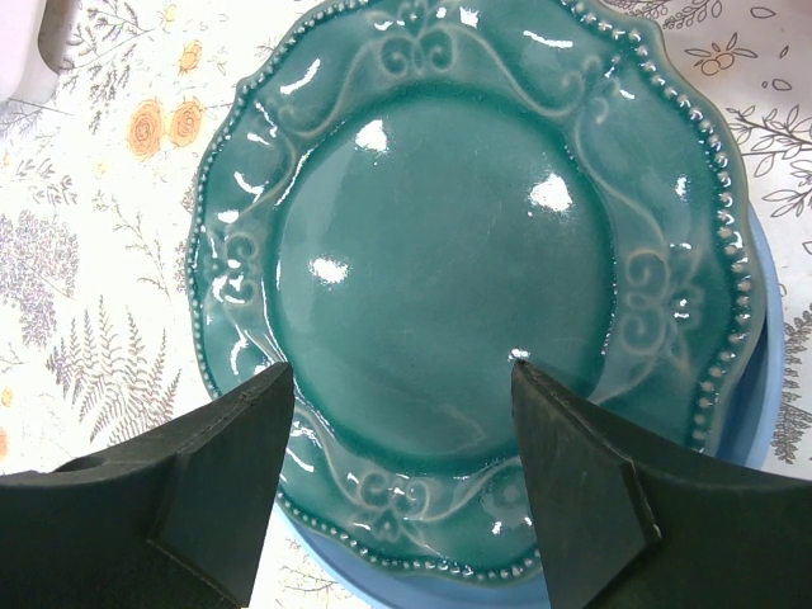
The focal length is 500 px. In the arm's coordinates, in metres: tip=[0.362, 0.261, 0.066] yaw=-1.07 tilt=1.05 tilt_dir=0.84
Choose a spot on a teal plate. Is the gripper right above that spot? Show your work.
Teal plate: at (470, 254)
Where the gripper would land: (448, 371)
Offset right in the image ~ 0.010 m
Offset up in the image ~ 0.040 m
Image right, in the arm's axes = (cos(yaw), sin(yaw)) = (cos(-1.07), sin(-1.07)) = (0.480, -0.877)
Image up, in the arm's axes = (-sin(yaw), cos(yaw)) = (0.877, 0.480)
Move = offset right * image right + offset up * image up = 0.010 * (0.480, -0.877) + 0.040 * (0.877, 0.480) = (0.040, 0.010) m
Goal = tip + move = (0.362, 0.261) + (0.040, 0.010) = (0.402, 0.271) m
Length of the move = sqrt(0.040**2 + 0.010**2) = 0.041 m
Lined up (within 0.02 m)? 0.041 >= 0.02, so no
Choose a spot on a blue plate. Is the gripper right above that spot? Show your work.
Blue plate: at (758, 381)
Where the gripper would land: (448, 371)
Offset right in the image ~ 0.089 m
Offset up in the image ~ -0.001 m
Image right, in the arm's axes = (cos(yaw), sin(yaw)) = (cos(-1.07), sin(-1.07)) = (0.480, -0.877)
Image up, in the arm's axes = (-sin(yaw), cos(yaw)) = (0.877, 0.480)
Move = offset right * image right + offset up * image up = 0.089 * (0.480, -0.877) + (-0.001) * (0.877, 0.480) = (0.042, -0.079) m
Goal = tip + move = (0.362, 0.261) + (0.042, -0.079) = (0.404, 0.182) m
Length of the move = sqrt(0.042**2 + (-0.079)**2) = 0.089 m
Lined up (within 0.02 m)? 0.089 >= 0.02, so no
